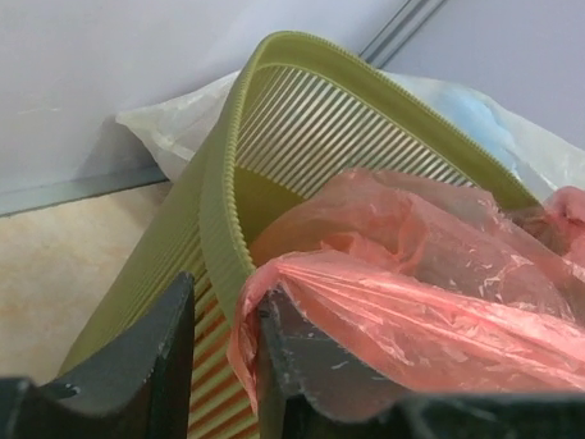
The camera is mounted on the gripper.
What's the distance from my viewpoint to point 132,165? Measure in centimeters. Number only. 61.2
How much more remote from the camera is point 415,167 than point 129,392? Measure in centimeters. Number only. 31.0
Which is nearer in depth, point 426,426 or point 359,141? point 426,426
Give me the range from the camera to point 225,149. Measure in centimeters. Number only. 20.5
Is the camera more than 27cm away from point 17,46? yes
